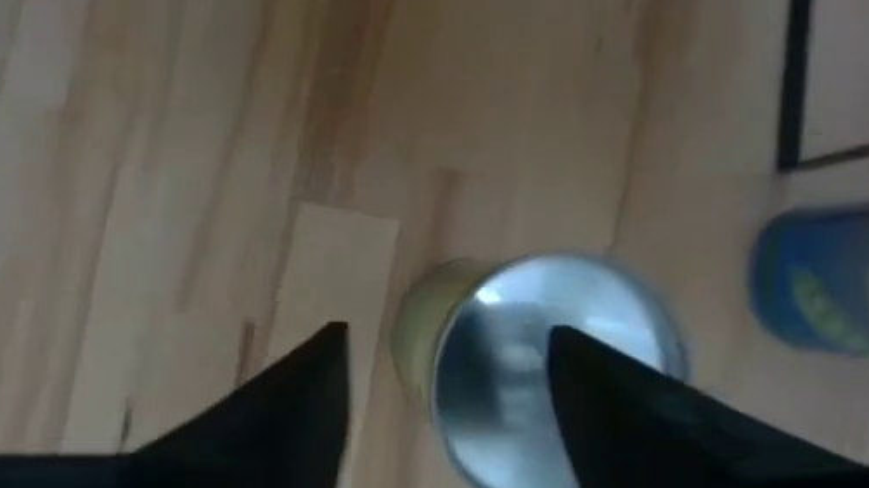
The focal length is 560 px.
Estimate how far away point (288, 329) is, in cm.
22.7
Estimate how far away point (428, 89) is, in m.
0.237
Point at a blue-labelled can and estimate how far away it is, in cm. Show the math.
Position in the image: (854, 272)
Edge pixels: (855, 208), (855, 353)
Apparent size = 353 - 208 = 145 px
Actual size ≈ 5.6 cm
Distance = focal length * actual size / apparent size = 560 * 5.6 / 145 = 21.6 cm
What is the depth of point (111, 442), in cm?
21.7
